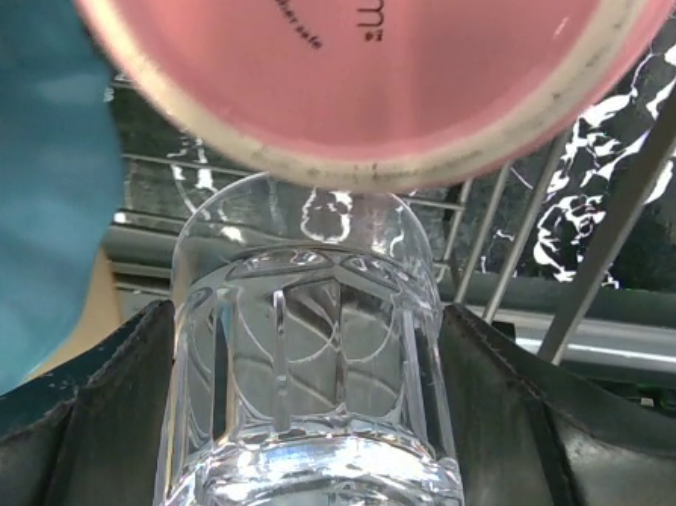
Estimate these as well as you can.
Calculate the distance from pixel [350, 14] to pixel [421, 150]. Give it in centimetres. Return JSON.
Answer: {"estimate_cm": 2.2}
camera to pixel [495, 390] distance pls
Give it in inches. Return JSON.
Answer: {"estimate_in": 4.0}
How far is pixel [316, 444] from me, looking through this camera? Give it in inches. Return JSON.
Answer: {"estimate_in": 4.5}
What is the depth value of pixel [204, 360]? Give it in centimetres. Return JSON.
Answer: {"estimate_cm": 12.9}
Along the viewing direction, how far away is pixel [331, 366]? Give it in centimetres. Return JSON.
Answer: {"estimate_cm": 12.4}
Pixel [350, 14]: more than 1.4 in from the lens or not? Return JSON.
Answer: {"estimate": true}
